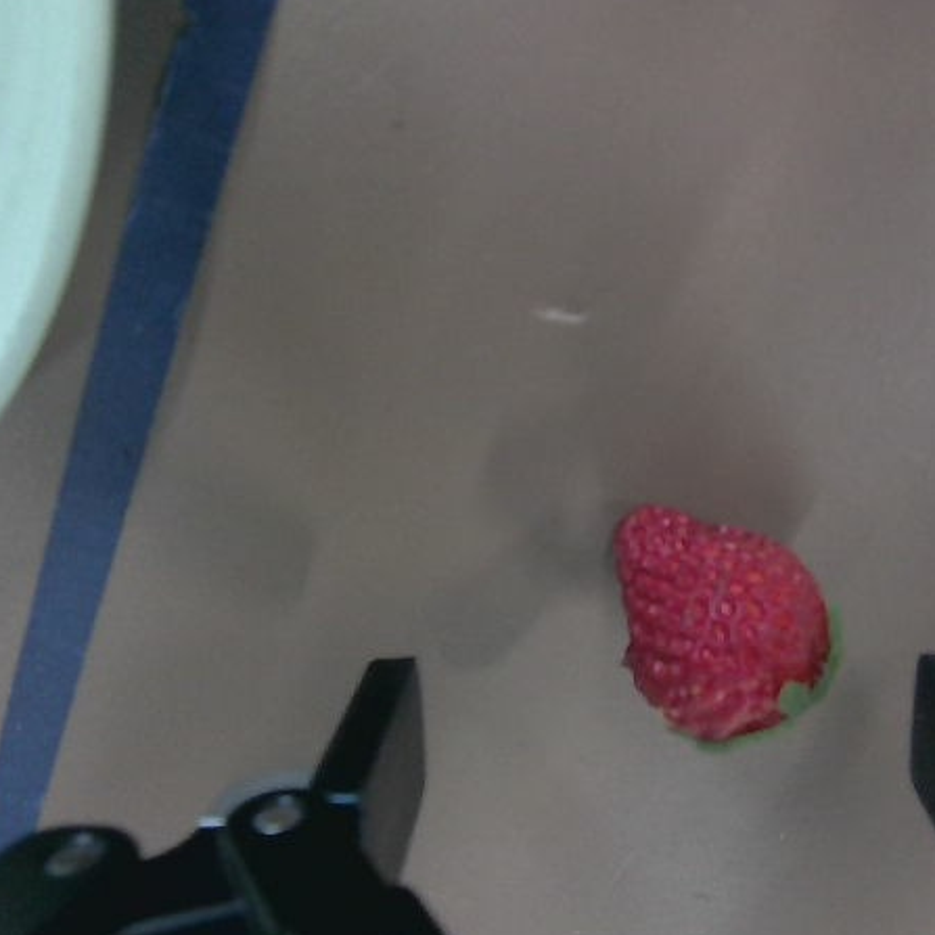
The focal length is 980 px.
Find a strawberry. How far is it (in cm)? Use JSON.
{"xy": [726, 609], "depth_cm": 13.8}
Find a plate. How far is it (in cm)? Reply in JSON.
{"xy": [9, 42], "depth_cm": 9.9}
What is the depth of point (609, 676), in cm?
17.1
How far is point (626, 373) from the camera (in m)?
0.141
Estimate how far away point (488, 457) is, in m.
0.147
